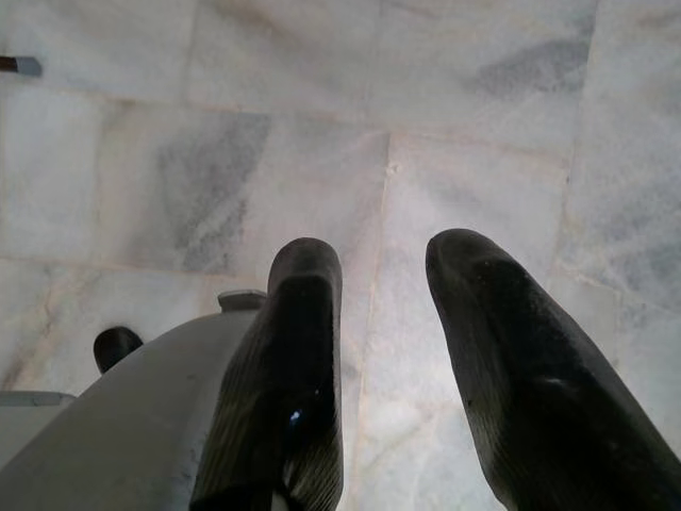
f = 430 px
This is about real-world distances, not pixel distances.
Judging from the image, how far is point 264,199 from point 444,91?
approx. 320 millimetres

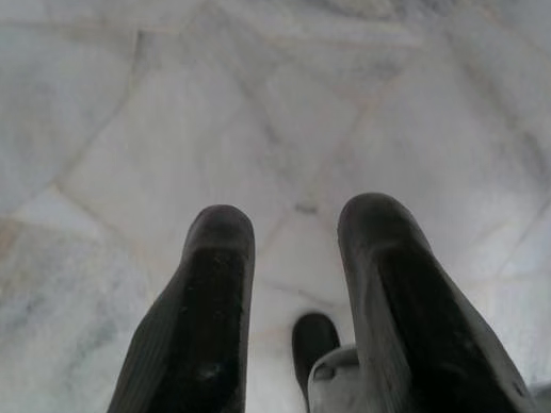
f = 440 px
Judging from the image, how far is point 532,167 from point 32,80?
approx. 802 millimetres

